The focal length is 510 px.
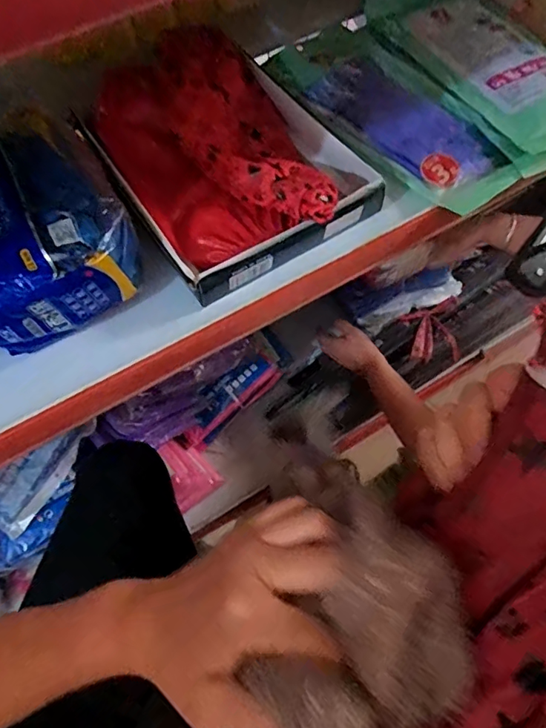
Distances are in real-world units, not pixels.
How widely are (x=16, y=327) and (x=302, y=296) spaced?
11.37 inches

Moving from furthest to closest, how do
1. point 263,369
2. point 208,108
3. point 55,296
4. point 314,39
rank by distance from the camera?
1. point 263,369
2. point 314,39
3. point 208,108
4. point 55,296

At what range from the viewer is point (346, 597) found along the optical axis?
0.222 m

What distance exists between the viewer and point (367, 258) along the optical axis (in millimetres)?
586

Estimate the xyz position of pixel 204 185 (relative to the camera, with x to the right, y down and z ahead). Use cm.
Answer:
(-8.0, -20.8, 60.1)

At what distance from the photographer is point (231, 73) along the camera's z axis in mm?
662

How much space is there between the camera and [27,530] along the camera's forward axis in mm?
775

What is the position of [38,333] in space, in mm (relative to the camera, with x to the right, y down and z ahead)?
(-229, -30, 501)

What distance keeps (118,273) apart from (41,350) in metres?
0.117

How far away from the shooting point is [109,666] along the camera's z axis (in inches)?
10.55

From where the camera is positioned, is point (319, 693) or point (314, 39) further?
point (314, 39)

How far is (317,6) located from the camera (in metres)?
0.791

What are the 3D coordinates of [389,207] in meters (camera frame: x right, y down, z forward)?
(0.139, -0.187, 0.614)

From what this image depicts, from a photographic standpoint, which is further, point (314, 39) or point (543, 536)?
point (314, 39)

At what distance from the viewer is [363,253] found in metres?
0.577

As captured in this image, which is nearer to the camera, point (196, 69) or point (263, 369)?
point (196, 69)

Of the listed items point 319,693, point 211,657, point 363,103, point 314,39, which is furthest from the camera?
point 314,39

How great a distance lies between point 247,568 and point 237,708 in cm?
5.8

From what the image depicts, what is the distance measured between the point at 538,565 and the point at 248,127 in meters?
0.588

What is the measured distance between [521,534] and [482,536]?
17 millimetres

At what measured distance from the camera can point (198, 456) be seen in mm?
938

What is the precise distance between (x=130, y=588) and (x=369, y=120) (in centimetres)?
62.4

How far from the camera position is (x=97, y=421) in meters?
0.770
